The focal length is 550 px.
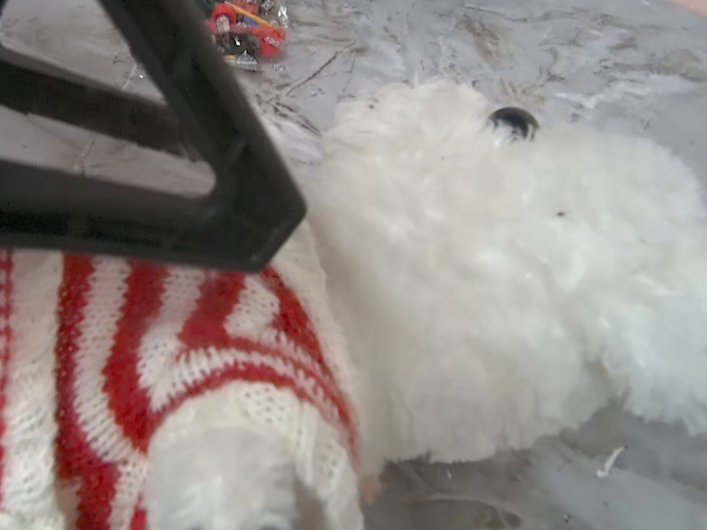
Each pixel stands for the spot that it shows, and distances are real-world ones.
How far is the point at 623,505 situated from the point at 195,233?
8.48 inches

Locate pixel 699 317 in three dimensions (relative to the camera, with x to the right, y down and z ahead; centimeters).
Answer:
(7.7, 1.0, 15.2)

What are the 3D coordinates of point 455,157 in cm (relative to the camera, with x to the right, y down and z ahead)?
(2.7, -3.0, 16.9)

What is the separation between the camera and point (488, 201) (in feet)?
0.527

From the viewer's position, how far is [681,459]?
0.855 feet

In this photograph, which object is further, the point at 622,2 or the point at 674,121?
the point at 622,2

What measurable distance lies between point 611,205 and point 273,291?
91 millimetres

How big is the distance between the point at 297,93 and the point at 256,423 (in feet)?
1.018

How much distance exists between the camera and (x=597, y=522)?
0.778ft

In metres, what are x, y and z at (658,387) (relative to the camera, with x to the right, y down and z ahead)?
(0.067, 0.025, 0.149)

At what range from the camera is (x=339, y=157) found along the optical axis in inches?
6.72

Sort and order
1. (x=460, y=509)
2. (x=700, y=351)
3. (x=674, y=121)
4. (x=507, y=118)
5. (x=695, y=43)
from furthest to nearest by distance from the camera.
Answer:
(x=695, y=43), (x=674, y=121), (x=460, y=509), (x=507, y=118), (x=700, y=351)

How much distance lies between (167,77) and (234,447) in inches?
2.31

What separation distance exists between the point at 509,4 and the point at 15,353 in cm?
50.4

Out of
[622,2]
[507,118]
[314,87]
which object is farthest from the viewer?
[622,2]

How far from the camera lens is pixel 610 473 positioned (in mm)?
250

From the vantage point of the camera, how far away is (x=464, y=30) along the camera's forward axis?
0.465 m

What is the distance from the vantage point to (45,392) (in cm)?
10.3

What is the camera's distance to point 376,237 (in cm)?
15.8

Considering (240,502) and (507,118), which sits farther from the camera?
(507,118)

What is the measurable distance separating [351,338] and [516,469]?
0.399ft

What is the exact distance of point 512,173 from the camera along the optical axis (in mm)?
163
